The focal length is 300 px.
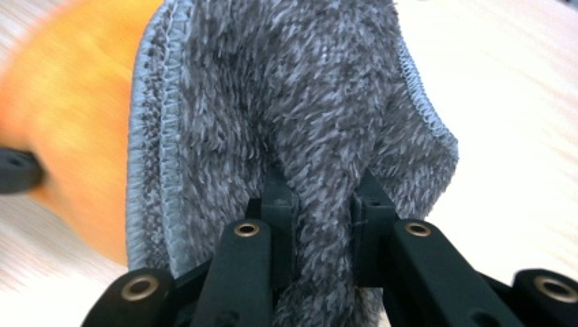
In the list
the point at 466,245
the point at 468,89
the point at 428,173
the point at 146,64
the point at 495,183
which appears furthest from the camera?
the point at 468,89

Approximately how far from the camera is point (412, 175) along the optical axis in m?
0.102

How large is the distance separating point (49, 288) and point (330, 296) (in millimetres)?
159

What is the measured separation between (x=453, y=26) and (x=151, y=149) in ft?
0.967

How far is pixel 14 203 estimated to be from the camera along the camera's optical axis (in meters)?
0.166

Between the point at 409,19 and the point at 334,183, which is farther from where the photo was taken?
the point at 409,19

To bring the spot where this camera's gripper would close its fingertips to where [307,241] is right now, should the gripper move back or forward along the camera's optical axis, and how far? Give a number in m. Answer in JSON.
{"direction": "back", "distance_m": 0.033}

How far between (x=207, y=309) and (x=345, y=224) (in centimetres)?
4.5

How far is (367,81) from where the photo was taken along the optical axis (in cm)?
8.2

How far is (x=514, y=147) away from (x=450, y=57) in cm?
9.1

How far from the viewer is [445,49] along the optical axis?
258 millimetres

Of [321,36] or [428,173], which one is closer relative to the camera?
[321,36]

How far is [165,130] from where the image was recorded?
0.077 m

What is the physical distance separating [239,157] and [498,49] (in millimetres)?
291

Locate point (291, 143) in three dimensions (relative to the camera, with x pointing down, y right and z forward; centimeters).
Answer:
(-0.5, 0.1, 8.0)

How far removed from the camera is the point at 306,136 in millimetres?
79

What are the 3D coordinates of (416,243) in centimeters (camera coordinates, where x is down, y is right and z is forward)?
(1.8, 2.8, 6.5)

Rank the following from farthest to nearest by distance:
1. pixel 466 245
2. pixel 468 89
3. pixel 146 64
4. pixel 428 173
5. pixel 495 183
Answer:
pixel 468 89, pixel 495 183, pixel 466 245, pixel 428 173, pixel 146 64

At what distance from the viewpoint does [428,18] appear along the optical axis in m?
0.269

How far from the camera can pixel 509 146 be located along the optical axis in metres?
0.230

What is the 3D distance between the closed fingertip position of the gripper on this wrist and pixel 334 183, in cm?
3.3

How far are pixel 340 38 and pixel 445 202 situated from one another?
16.8 centimetres

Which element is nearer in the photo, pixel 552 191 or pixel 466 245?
pixel 466 245

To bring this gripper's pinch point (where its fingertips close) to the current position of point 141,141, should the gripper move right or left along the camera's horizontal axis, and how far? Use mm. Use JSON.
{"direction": "left", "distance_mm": 48}

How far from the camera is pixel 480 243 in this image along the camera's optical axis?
19.8 cm

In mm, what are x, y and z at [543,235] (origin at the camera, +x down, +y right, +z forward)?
(51, 179, 207)

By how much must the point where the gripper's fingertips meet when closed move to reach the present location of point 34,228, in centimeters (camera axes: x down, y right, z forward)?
(3.0, -14.9, 5.1)
